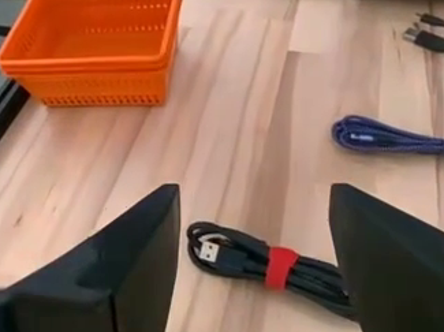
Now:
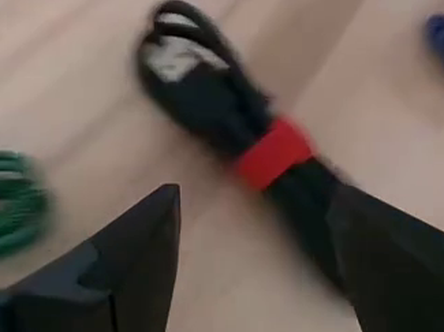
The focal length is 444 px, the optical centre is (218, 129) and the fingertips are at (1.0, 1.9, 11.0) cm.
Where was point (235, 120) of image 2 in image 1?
[251, 263]
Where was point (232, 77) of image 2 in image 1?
[239, 243]
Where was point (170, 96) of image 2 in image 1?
[215, 268]
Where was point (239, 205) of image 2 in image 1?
[280, 302]
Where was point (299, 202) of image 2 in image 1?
[310, 286]
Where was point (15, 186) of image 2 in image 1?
out of view
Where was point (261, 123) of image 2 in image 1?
[265, 257]
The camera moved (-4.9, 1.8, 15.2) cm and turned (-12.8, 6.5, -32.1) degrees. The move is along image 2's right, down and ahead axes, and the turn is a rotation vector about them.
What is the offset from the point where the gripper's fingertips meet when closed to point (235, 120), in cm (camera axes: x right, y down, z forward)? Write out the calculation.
Match in image 1: (251, 263)
Lens distortion: small
Without the rotation = (251, 263) rotated by (12.8, -6.5, 32.1) degrees = (156, 149)
Shift in x = 156 − 235 = -79 px
Pixels from centre = 156 − 218 = -62 px
Depth = (focal length × move right − pixels from centre × move ahead) / shift = (444 × (-4.9) − (-62) × 15.2) / (-79) = (-2175.6 − (-942.4)) / (-79) = -1233.2 / (-79) = 15.6 cm
Right of the camera = (x − centre x) × depth / focal length = (235 − 218) × 15.6 / 444 = 0.6 cm
Down from the camera = (y − centre y) × depth / focal length = (120 − 129) × 15.6 / 444 = -0.3 cm
From the fingertips = (right, down, depth) − fingertips = (0.6, -0.3, 15.6) − (1.0, 1.9, 11.0) = (-0.4, -2.2, 4.6) cm
Is that point where the fingertips would close? no
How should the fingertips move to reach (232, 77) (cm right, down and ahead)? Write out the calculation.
Match in image 1: (239, 243)
Lens distortion: small
Without the rotation = (239, 243) rotated by (12.8, -6.5, 32.1) degrees = (155, 127)
Shift in x = 155 − 232 = -77 px
Pixels from centre = 155 − 218 = -63 px
Depth = (focal length × move right − pixels from centre × move ahead) / shift = (444 × (-4.9) − (-63) × 15.2) / (-77) = (-2175.6 − (-957.6)) / (-77) = -1218 / (-77) = 15.8 cm
Right of the camera = (x − centre x) × depth / focal length = (232 − 218) × 15.8 / 444 = 0.5 cm
Down from the camera = (y − centre y) × depth / focal length = (77 − 129) × 15.8 / 444 = -1.9 cm
From the fingertips = (right, down, depth) − fingertips = (0.5, -1.9, 15.8) − (1.0, 1.9, 11.0) = (-0.5, -3.8, 4.8) cm
Is that point where the fingertips would close? no
